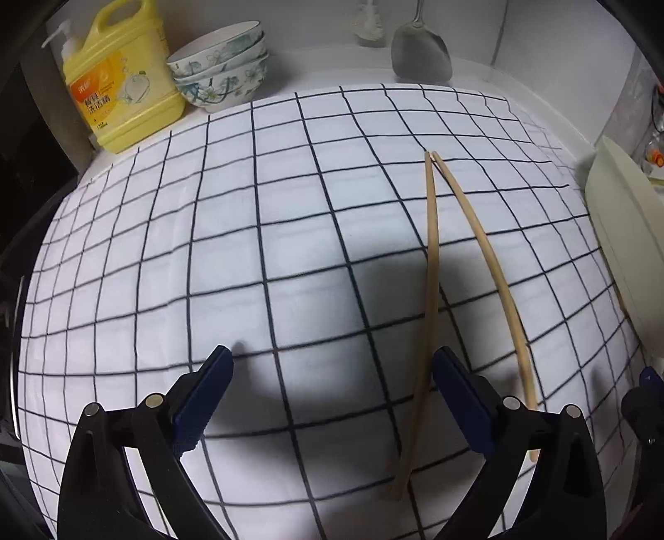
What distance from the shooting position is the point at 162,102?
20.4 centimetres

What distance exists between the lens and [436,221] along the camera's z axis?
0.507 feet

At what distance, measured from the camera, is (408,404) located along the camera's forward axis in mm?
107

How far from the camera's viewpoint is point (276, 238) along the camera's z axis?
0.492 ft

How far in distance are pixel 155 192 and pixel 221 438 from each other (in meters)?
0.201

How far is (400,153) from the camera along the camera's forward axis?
0.186 m

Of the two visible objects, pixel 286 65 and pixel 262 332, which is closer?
pixel 262 332

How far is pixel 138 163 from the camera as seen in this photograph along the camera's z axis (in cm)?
19.4

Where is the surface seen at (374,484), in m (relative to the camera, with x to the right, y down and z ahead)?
(0.020, 0.098, 0.089)

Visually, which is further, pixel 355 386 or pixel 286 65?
pixel 286 65

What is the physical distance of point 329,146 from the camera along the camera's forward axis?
18.9cm

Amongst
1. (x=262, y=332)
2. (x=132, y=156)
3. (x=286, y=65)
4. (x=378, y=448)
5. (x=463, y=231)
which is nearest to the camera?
(x=378, y=448)

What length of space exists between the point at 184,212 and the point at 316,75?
282 mm

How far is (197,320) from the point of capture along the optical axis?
4.97 inches

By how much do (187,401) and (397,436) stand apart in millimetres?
92

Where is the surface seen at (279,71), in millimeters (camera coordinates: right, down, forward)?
(-76, -301, 274)

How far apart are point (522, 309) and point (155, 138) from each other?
37.4 cm

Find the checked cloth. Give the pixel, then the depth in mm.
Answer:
(249, 249), 146 mm
